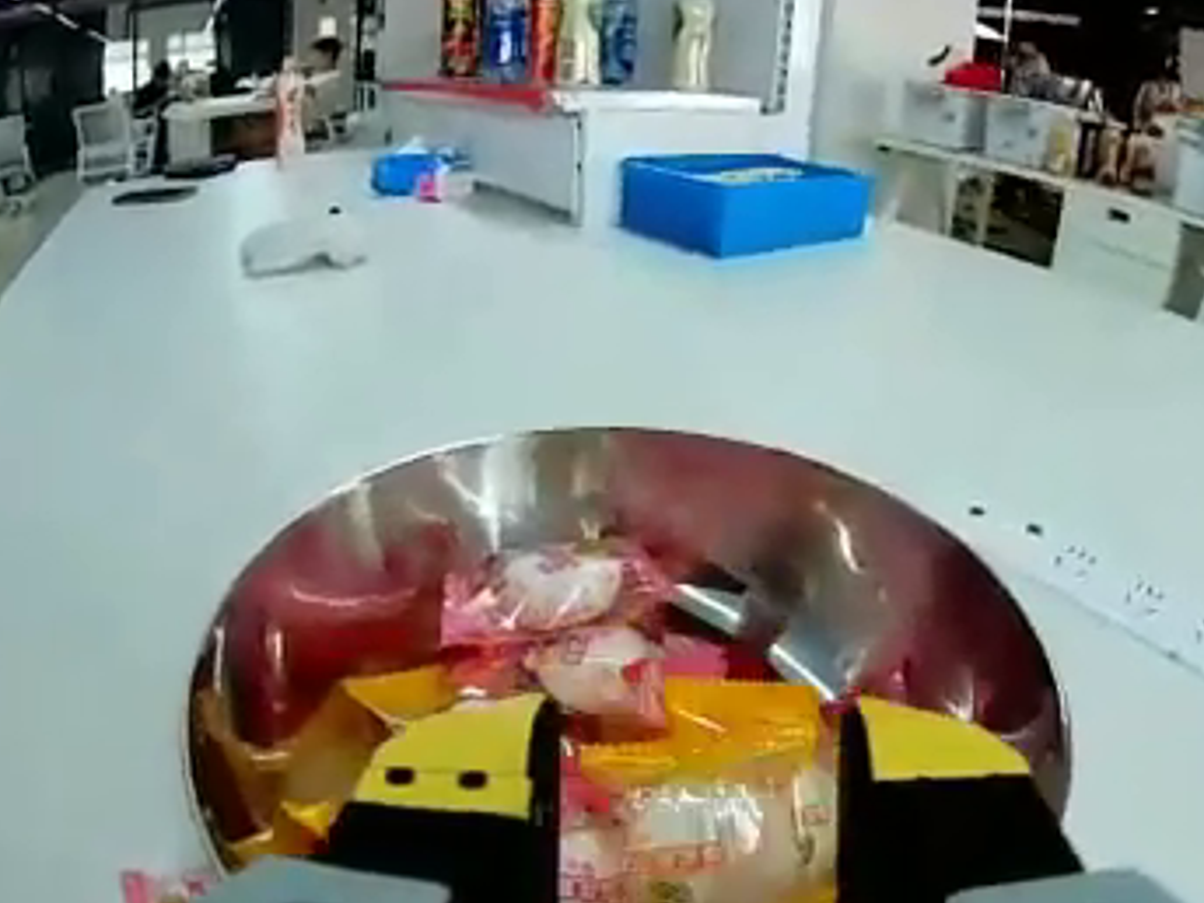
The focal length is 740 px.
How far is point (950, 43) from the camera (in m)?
2.97
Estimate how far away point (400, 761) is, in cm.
7.6
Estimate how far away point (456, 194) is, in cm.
105.2
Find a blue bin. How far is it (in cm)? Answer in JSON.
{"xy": [743, 201], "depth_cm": 79.1}
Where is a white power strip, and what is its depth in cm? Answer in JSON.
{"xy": [1195, 649], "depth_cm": 26.1}
